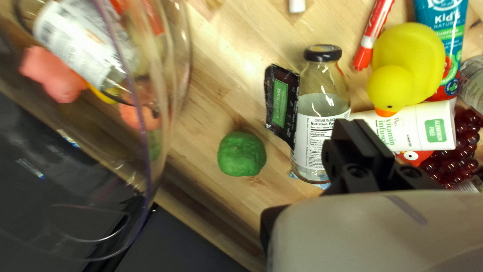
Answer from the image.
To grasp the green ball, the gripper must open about 7 cm.
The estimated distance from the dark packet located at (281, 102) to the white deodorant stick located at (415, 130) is 16 cm.
